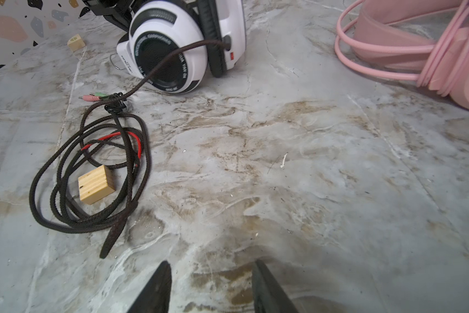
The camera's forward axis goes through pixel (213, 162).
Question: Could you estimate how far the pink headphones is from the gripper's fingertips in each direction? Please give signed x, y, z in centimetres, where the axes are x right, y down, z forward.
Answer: (19.7, -15.4, 8.9)

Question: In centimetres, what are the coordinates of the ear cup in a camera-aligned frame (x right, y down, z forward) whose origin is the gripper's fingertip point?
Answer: (-3.3, -17.4, 10.9)

